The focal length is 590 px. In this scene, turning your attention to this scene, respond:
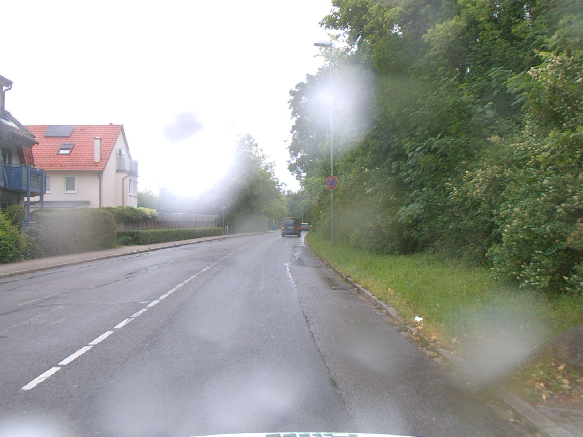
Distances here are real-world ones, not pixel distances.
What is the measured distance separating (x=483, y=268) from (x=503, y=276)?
87.0 inches

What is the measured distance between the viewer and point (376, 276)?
1312 cm

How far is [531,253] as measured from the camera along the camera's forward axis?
931 centimetres

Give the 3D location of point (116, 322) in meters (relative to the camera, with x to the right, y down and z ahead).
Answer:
(-2.56, 1.44, 8.57)

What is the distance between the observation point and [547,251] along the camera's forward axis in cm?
898

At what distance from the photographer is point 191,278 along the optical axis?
15147mm

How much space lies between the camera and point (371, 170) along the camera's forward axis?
20220mm

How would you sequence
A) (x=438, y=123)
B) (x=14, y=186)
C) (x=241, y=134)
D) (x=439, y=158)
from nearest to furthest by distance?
1. (x=438, y=123)
2. (x=439, y=158)
3. (x=14, y=186)
4. (x=241, y=134)

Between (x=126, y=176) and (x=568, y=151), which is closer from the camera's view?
(x=568, y=151)

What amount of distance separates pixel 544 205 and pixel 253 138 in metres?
66.1

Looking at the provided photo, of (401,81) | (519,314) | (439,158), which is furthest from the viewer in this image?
(401,81)

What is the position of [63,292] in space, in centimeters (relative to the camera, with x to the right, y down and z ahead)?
(-491, 152, 1258)

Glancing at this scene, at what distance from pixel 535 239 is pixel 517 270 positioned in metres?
0.89

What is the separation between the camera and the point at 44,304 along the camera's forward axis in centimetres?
1059

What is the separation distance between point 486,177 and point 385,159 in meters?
7.70

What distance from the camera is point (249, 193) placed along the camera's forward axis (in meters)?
74.9

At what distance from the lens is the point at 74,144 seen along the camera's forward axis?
51199 millimetres

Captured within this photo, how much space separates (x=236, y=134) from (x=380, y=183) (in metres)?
58.6

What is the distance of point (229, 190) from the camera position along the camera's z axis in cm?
7203

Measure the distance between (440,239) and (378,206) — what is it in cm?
223

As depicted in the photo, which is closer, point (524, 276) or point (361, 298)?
point (524, 276)

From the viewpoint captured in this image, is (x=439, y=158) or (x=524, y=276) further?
(x=439, y=158)

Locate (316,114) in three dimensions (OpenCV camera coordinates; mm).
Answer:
(2079, -8487, 50149)
